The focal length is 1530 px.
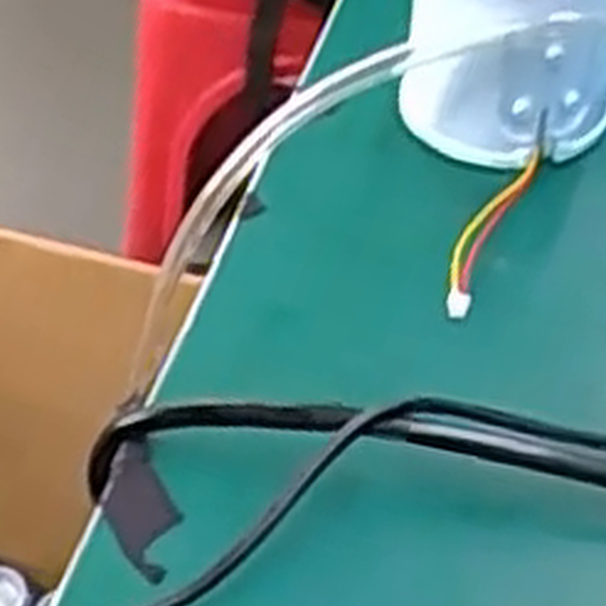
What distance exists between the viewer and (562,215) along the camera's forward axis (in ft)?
1.28

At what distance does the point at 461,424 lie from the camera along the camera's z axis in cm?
31.3

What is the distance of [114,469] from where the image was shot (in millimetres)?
323

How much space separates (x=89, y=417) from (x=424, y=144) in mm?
577

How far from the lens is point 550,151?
0.40 meters

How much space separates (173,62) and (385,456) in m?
0.81

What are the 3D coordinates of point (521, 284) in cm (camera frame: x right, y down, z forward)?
(5.2, -0.4, 37.3)

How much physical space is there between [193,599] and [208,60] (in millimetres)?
789

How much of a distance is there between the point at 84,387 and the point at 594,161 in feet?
1.89

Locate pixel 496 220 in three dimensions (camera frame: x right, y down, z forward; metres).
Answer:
(0.048, -0.020, 0.384)

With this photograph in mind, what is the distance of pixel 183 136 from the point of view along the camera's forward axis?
110.6 centimetres

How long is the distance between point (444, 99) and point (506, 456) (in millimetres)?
109

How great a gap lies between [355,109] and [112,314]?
0.47 metres

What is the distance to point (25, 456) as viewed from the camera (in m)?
1.00

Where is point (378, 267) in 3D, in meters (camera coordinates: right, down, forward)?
(0.018, -0.009, 0.377)

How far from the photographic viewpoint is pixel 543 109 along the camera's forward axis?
1.278 ft

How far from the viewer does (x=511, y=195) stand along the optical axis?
39.1 cm

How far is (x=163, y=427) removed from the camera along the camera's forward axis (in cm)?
32.5
